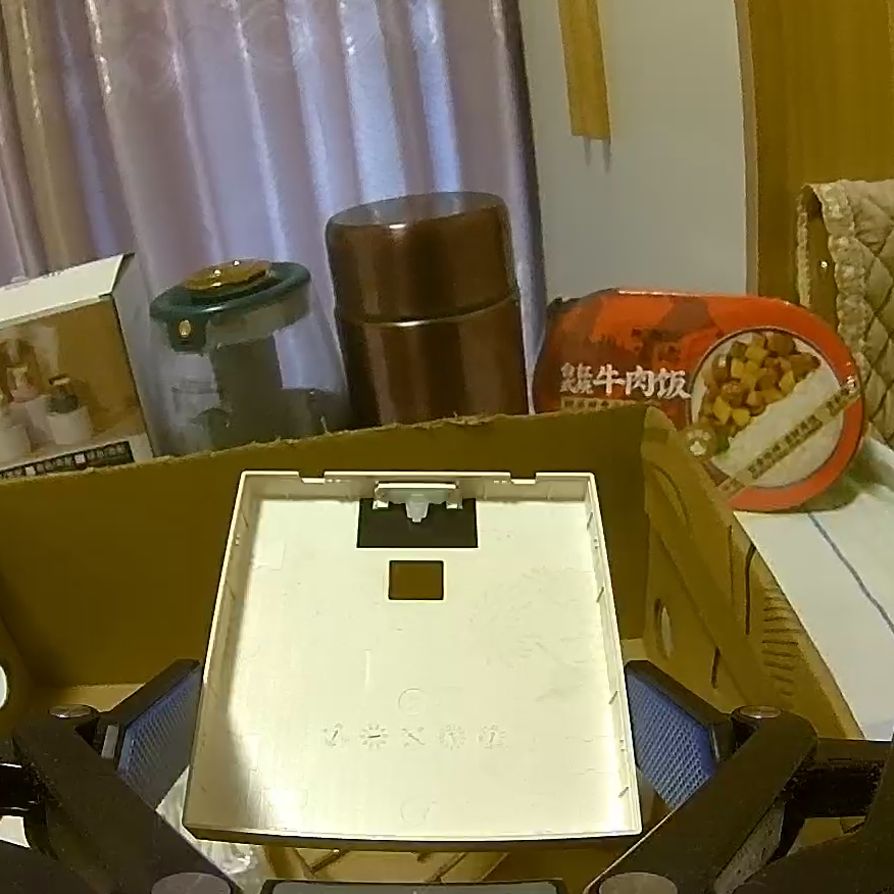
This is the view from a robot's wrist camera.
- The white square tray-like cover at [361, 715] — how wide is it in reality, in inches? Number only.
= 3.0
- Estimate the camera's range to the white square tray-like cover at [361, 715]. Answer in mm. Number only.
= 132
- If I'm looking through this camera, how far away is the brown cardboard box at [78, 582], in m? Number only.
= 0.341
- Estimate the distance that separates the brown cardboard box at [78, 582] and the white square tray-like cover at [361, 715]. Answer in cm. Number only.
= 25.9
